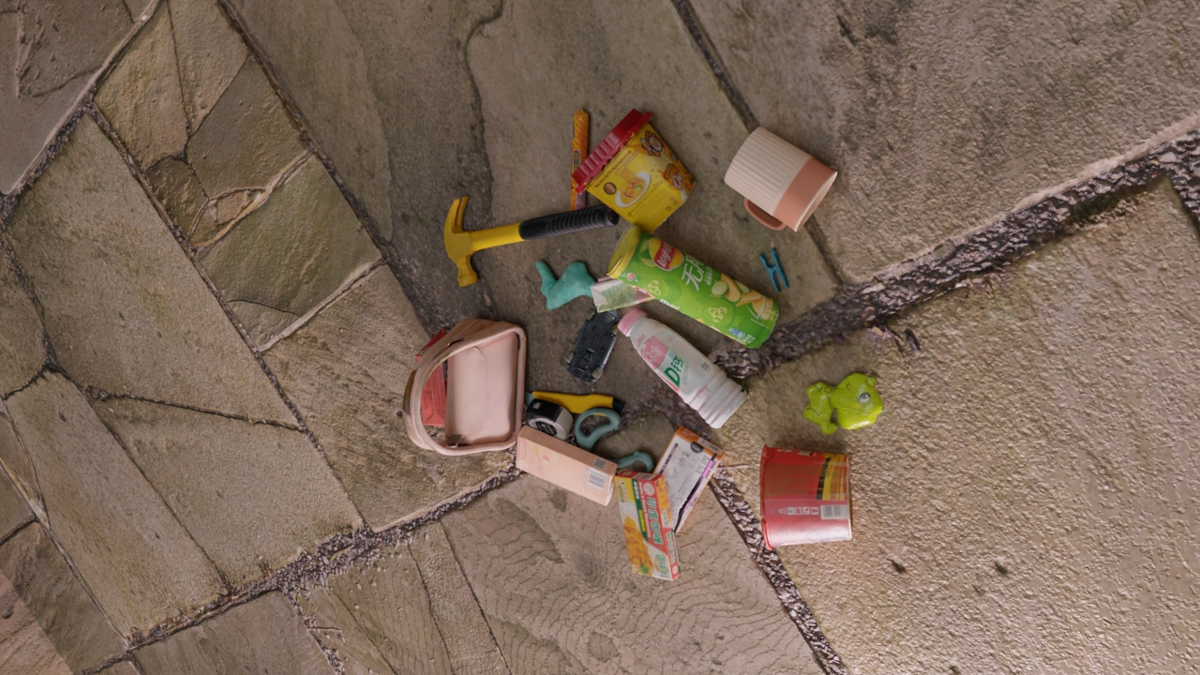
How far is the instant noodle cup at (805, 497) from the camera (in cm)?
112.1
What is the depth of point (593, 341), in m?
1.22
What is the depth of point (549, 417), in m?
1.28
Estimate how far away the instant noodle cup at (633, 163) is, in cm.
108.4
